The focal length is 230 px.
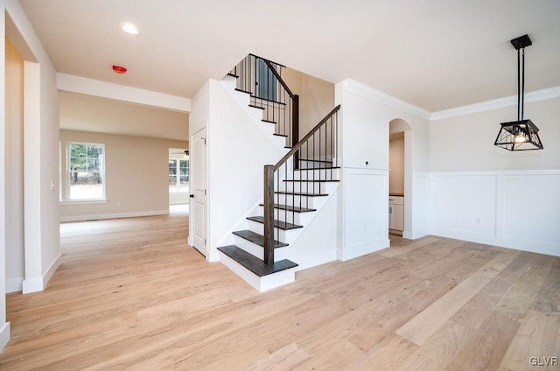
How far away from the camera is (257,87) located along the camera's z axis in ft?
15.0

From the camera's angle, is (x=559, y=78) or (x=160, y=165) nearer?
(x=559, y=78)

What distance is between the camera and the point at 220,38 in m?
2.37

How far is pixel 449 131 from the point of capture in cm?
474

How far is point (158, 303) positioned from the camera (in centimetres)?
222

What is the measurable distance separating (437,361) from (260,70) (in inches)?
195

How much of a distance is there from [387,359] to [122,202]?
27.0ft

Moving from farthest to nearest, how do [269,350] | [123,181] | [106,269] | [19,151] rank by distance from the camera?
[123,181], [106,269], [19,151], [269,350]

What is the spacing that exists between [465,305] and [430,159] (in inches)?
142

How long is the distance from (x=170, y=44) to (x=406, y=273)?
379 centimetres

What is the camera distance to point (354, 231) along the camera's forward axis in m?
3.56

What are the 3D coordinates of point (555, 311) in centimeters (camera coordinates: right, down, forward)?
(244, 111, 208)

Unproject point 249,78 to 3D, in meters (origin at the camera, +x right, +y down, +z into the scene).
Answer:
(-0.57, -2.02, 4.41)

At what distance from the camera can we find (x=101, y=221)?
260 inches

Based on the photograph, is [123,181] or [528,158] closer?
[528,158]

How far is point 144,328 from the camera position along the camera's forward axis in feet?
6.02

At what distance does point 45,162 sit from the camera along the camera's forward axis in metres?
2.66

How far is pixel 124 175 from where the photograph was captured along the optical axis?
24.6 feet

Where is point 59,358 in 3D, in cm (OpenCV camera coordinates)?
(-143, 112, 152)

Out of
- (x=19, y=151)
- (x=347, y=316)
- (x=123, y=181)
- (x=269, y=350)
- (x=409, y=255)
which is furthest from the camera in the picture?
(x=123, y=181)

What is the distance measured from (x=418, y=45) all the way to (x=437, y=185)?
3398 mm

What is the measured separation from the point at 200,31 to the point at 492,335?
3558mm

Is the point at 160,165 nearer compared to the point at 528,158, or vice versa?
the point at 528,158
